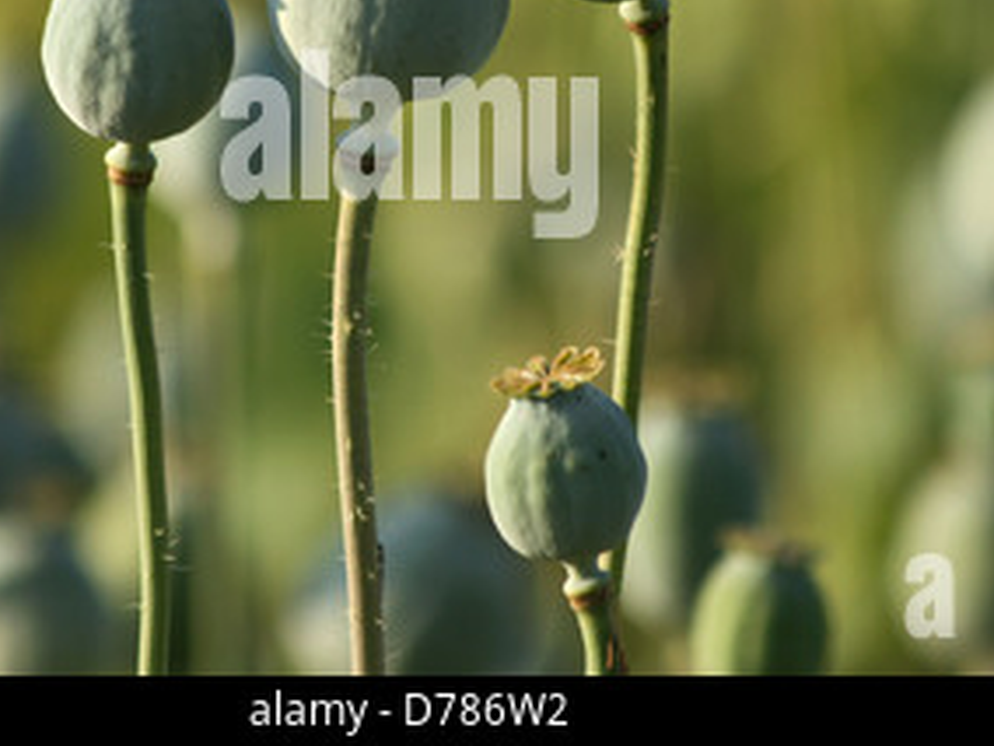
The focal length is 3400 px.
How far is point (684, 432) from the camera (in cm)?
78.1
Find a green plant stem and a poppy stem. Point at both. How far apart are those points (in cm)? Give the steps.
Green plant stem: at (642, 211), depth: about 59.5 cm
Poppy stem: at (141, 390), depth: about 57.7 cm
Difference across the image: about 9.1 cm
Depth difference = 59.5 - 57.7 = 1.8 cm
Total distance = sqrt(difference across the image^2 + depth difference^2) = sqrt(9.1^2 + 1.8^2) = 9.3 cm
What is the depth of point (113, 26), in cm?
59.1
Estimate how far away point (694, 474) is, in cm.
76.6
